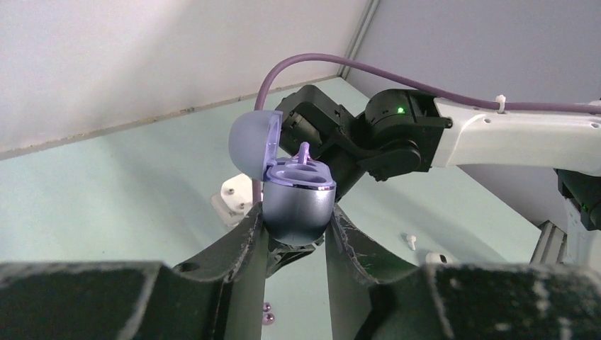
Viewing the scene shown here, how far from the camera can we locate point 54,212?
1.411 feet

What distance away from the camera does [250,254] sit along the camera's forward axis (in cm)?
8.5

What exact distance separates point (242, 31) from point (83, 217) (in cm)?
46.2

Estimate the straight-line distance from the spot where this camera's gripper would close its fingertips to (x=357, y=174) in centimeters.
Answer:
19.3

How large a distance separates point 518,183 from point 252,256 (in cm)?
92.0

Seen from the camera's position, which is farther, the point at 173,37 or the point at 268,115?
the point at 173,37

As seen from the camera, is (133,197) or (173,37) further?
(173,37)

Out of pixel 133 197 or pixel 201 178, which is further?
pixel 201 178

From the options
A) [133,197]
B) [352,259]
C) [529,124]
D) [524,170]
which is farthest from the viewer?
[524,170]

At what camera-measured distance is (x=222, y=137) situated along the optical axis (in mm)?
638

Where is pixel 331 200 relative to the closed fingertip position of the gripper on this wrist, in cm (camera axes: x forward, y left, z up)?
(-3.6, -1.2, 0.8)

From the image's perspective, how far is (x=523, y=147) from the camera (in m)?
0.29

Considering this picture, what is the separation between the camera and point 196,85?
0.66m

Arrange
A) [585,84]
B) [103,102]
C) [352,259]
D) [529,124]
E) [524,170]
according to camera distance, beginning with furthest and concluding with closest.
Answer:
1. [524,170]
2. [585,84]
3. [103,102]
4. [529,124]
5. [352,259]

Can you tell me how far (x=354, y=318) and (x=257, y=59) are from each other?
76.5 cm

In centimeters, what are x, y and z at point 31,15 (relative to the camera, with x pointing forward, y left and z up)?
(39.9, 35.7, 20.4)

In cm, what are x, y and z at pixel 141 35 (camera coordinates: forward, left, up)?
(51.0, 27.2, 22.7)

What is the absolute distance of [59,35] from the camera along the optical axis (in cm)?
43.3

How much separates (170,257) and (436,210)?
55.2 centimetres

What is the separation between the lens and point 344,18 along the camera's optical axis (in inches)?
33.69

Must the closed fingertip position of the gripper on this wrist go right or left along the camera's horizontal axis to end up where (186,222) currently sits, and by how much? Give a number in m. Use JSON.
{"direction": "left", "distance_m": 0.182}

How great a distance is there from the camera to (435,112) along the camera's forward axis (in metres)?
0.30

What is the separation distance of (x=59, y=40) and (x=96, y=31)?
51 mm

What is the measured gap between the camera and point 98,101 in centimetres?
53.5

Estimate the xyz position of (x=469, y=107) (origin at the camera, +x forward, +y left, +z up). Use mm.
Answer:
(301, -166, 63)

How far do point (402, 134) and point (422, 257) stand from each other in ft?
1.22

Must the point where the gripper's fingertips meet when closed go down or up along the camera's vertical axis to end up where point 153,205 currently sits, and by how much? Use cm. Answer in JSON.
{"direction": "down", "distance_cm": 3.8}
